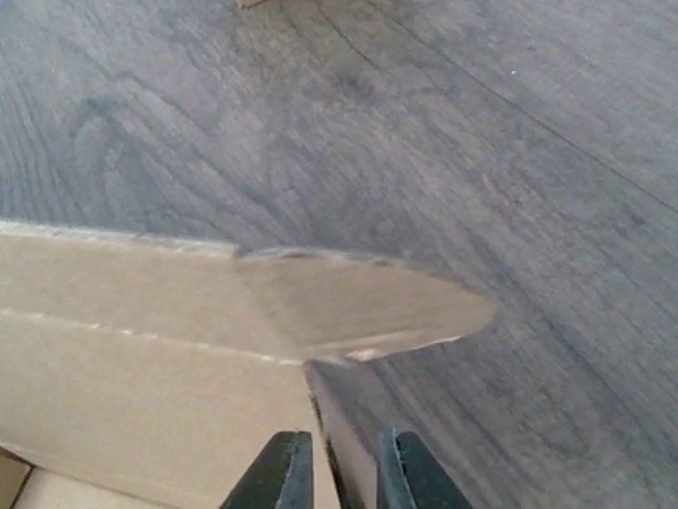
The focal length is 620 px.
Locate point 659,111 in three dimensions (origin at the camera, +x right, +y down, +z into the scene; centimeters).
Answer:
(15.7, -7.0, 30.0)

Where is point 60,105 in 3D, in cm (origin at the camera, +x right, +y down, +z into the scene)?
(-19.6, -10.5, 42.9)

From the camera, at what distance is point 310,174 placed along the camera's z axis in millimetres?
336

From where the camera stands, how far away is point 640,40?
1.074ft

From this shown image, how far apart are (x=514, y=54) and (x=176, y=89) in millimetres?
215

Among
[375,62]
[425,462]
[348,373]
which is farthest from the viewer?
[375,62]

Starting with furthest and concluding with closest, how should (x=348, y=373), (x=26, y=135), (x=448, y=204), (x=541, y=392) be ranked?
(x=26, y=135) → (x=448, y=204) → (x=348, y=373) → (x=541, y=392)

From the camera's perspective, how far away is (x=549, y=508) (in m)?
0.222

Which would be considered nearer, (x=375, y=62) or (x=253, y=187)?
(x=253, y=187)

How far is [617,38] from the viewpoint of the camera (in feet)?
1.090

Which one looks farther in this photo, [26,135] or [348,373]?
[26,135]

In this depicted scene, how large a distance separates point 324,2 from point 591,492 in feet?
1.103

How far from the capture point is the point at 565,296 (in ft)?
0.861

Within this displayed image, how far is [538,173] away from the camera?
11.78 inches

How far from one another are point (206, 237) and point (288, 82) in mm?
117

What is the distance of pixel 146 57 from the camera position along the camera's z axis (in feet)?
1.422

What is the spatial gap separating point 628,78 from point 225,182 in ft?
0.728

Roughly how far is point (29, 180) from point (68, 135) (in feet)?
0.134

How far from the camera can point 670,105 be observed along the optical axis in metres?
0.300

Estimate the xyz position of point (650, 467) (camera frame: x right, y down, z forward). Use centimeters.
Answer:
(11.1, 7.6, 22.1)

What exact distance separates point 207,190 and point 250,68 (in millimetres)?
99

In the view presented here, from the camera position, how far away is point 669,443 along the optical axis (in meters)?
0.223

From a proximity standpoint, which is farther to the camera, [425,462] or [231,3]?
[231,3]
